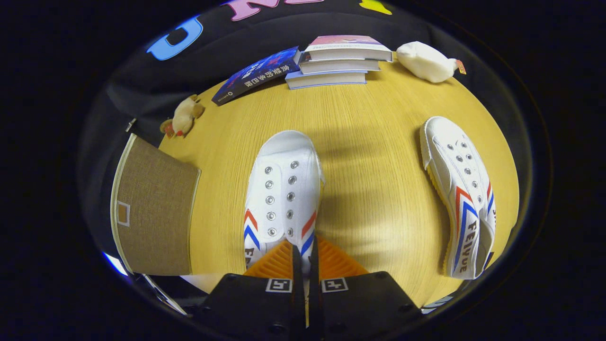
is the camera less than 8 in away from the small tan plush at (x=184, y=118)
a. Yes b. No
b
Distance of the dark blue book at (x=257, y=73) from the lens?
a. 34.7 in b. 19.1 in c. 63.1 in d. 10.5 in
d
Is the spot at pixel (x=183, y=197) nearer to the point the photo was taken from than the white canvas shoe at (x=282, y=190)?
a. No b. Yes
a
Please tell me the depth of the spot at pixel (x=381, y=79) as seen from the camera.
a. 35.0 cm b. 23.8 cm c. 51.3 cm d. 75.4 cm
b
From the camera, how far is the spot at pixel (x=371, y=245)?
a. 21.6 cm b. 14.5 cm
b
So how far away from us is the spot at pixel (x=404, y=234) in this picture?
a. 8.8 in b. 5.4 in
b
